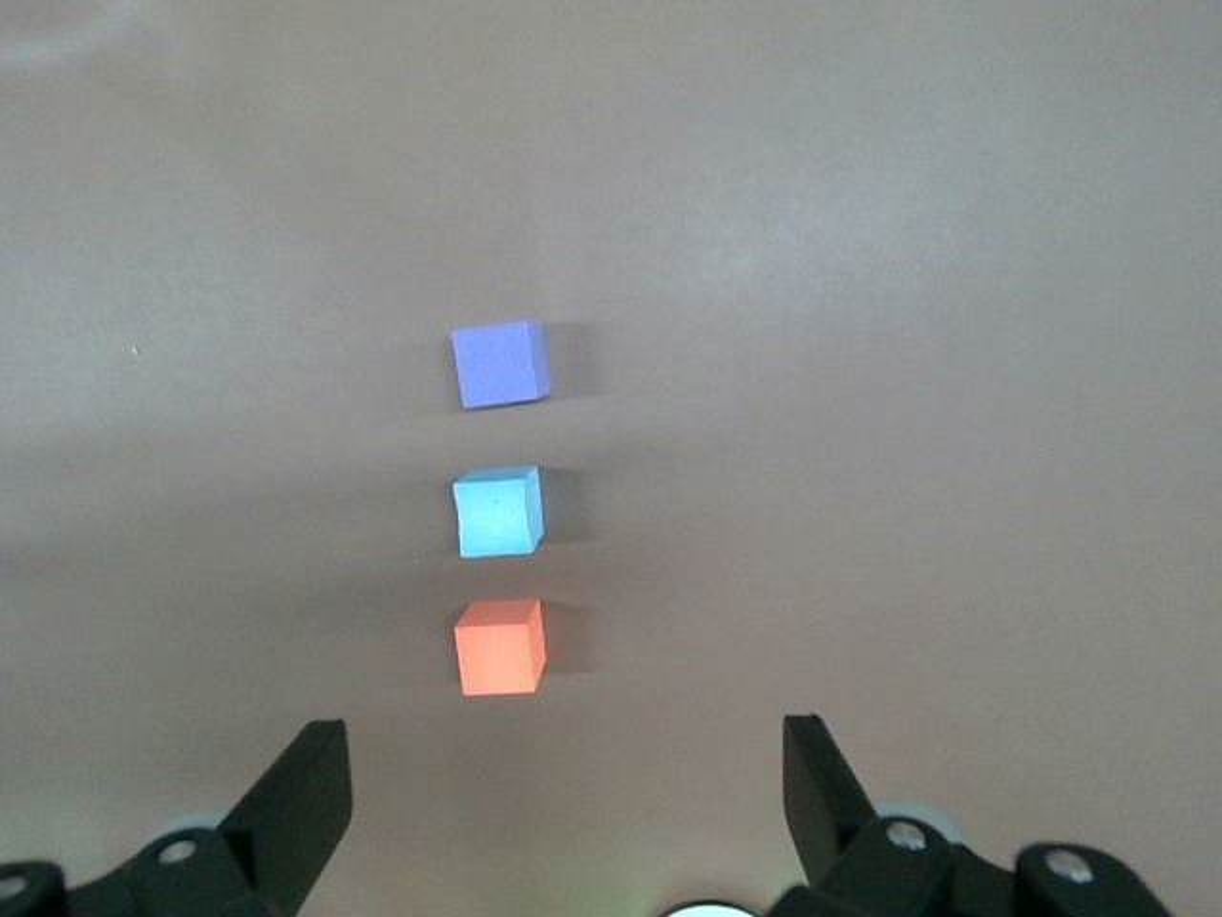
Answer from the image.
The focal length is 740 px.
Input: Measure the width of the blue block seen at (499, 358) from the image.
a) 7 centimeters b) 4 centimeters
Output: a
